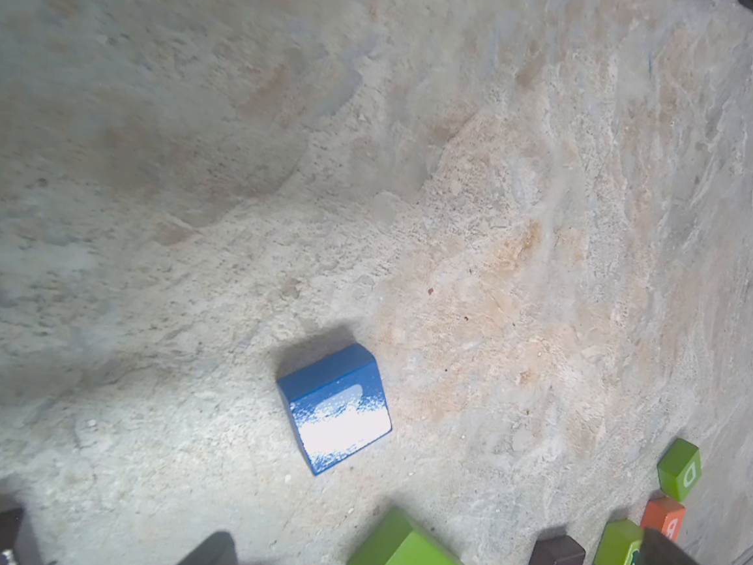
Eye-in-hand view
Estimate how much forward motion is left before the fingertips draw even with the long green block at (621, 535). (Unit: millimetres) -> 123
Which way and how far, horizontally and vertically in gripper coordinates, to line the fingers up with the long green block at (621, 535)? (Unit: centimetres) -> right: 11.6; down: 16.7
